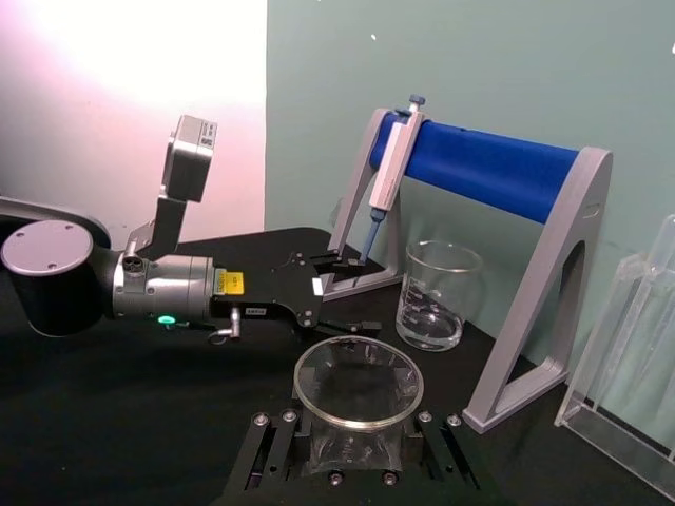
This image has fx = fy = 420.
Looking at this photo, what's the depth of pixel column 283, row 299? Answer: 0.359 meters
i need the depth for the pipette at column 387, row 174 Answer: 0.491 meters
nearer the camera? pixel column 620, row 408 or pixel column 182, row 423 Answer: pixel column 182, row 423
